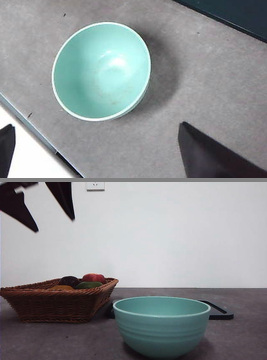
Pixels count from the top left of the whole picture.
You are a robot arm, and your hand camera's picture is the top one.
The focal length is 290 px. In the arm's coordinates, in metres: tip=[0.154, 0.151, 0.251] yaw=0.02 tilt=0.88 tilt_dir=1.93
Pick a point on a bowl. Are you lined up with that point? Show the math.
Bowl: pixel (101, 71)
Spot straight below the gripper: (175, 175)
Error right in the image ~ -0.079 m
Error up in the image ~ 0.127 m
Image right, in the arm's axes = (cos(yaw), sin(yaw)) = (cos(0.02), sin(0.02)) = (1.000, 0.020)
Image up, in the arm's axes = (-sin(yaw), cos(yaw)) = (-0.020, 1.000)
Move = error right * image right + error up * image up = -0.079 * (1.000, 0.020) + 0.127 * (-0.020, 1.000) = (-0.082, 0.125) m
Target = tip + move = (0.154, 0.151) + (-0.082, 0.125) = (0.072, 0.276) m
Length of the move = sqrt((-0.082)**2 + 0.125**2) = 0.149 m
Lined up (within 0.02 m)? 0.149 >= 0.02, so no
